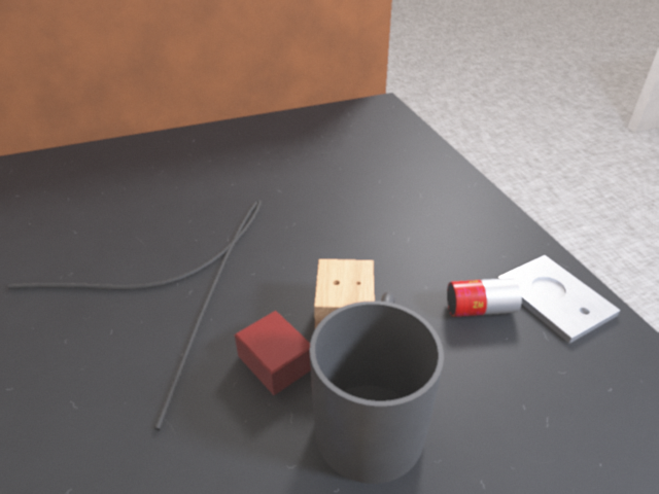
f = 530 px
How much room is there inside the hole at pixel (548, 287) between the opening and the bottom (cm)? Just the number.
0.4
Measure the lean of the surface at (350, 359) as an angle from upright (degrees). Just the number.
1
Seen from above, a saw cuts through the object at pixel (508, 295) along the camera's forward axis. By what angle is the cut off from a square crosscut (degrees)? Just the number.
5
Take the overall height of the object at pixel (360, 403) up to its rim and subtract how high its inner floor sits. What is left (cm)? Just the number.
9.5
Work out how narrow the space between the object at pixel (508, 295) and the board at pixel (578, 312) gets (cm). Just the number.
0.7
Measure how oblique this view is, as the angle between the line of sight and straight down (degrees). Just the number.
50
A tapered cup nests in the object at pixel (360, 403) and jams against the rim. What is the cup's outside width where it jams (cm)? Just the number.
8.1
